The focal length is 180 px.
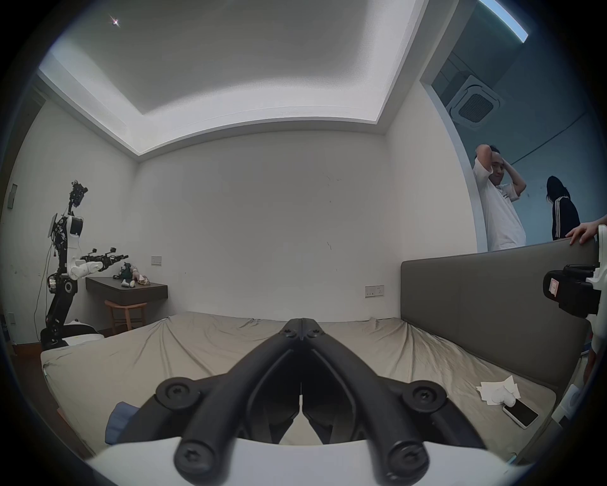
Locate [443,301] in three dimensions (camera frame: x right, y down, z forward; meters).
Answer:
(0.835, 0.346, 0.825)

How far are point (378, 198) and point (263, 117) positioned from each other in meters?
1.423

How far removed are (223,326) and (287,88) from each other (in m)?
2.167

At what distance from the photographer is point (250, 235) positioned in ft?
5.096

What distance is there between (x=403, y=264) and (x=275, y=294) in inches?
44.68

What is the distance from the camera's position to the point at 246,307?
1.475 metres

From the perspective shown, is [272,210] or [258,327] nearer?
[258,327]

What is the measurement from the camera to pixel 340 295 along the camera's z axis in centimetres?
147.0

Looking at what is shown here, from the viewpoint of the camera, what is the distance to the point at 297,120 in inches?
61.08

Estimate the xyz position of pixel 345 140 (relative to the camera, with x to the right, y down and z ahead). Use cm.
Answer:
(43.8, -108.1, 166.2)

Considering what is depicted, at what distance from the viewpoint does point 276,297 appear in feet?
4.856

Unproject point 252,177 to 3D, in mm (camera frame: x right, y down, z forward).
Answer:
(-498, -649, 1628)

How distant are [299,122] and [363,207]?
42.73 inches

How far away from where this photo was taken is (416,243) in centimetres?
128.2

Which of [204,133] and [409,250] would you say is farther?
[204,133]

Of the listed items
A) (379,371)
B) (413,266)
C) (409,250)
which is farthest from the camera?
(409,250)

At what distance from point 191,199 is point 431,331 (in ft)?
7.858

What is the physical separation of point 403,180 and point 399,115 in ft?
2.168

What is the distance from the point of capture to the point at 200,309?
1.478 m

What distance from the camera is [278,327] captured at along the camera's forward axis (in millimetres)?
1280

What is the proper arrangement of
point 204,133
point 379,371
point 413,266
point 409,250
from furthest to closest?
point 204,133
point 409,250
point 413,266
point 379,371

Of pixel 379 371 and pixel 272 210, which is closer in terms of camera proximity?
pixel 379 371

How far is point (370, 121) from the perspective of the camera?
4.993 ft
